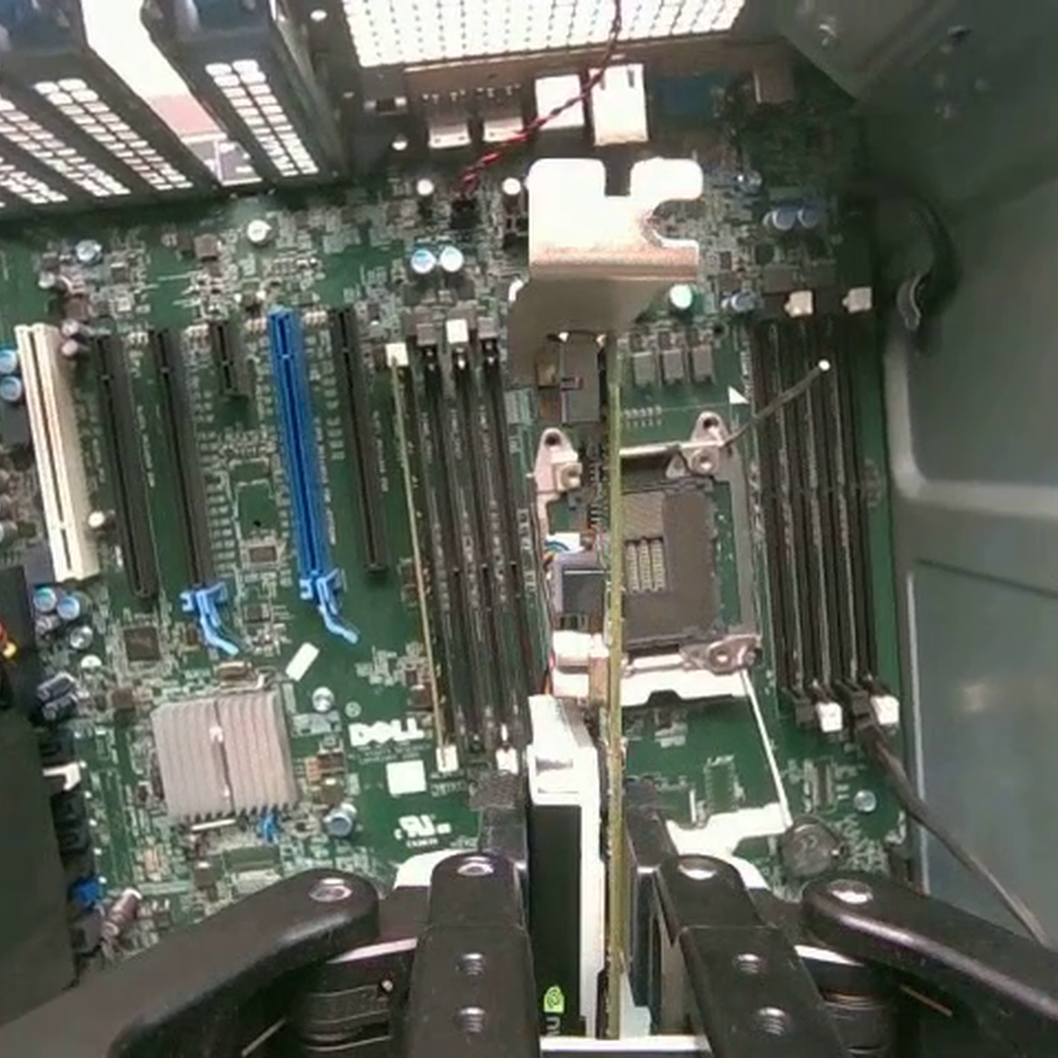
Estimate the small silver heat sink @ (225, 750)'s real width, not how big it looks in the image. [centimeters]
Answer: About 4.6 cm.
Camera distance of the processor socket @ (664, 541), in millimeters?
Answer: About 310 mm from the camera.
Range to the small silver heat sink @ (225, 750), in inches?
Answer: It's roughly 11.9 in from the lens.
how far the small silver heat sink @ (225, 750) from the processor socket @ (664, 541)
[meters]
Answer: Around 0.171 m.
